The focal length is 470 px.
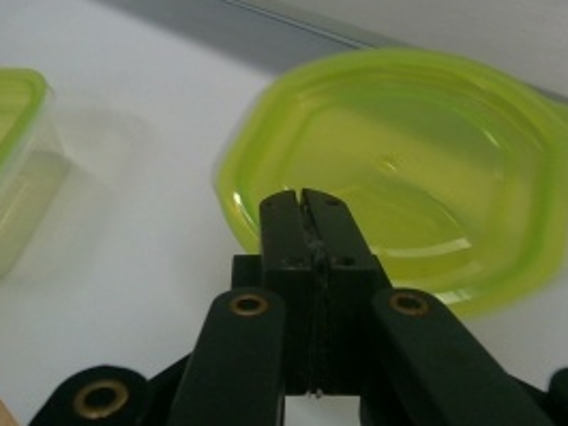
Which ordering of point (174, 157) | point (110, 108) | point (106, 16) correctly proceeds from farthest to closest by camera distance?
point (106, 16) → point (110, 108) → point (174, 157)

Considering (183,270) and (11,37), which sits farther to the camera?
(11,37)

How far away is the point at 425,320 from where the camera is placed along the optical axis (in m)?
0.071

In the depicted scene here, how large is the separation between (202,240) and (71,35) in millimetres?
209

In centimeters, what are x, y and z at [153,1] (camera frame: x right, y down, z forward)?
(-9.5, -15.4, 32.8)

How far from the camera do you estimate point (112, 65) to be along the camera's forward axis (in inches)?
11.62

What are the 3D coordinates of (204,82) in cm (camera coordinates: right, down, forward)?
(-4.7, -7.8, 27.3)

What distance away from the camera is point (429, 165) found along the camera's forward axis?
0.204 m

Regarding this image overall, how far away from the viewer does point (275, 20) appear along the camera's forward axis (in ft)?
0.966

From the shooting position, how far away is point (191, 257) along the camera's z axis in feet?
0.692

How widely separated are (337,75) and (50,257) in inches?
6.35

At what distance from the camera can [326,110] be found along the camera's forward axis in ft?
0.690

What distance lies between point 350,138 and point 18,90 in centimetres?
16.8

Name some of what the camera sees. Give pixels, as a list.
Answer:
- round green bowl (406, 176)

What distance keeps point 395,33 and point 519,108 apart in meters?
0.087

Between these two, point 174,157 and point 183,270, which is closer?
point 183,270

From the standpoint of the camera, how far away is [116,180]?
0.241 metres

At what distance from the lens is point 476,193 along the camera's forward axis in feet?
0.640
